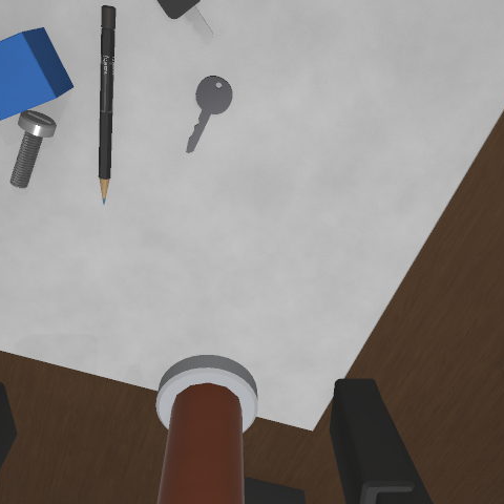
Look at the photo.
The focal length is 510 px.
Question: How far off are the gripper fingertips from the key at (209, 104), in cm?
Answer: 28.0cm

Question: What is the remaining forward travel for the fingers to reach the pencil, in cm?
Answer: 27.6cm

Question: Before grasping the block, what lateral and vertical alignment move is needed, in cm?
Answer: 11.2cm to the left / 2.4cm up

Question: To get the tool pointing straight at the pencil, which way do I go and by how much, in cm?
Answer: 7.1cm to the left / 0.5cm up

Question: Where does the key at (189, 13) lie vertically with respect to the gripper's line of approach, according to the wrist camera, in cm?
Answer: 5.4cm up

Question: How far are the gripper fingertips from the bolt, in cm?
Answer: 29.6cm

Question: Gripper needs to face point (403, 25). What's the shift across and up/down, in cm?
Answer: 12.0cm to the right / 4.7cm up

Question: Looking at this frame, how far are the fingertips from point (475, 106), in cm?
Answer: 33.4cm

